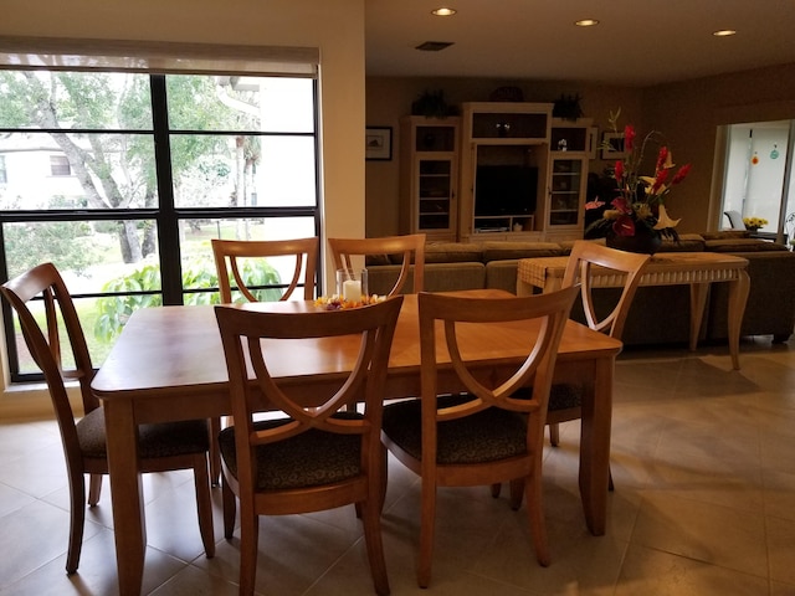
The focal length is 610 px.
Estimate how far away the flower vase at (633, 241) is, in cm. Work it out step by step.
Edge pixels: (605, 241), (660, 243)
Physical span ≈ 30.4 cm
Apparent span = √((660 - 605)² + (243 - 241)²) = 55 px
Distance from the camera = focal length · physical span / apparent span = 610 · 30.4 / 55 = 337.2 cm
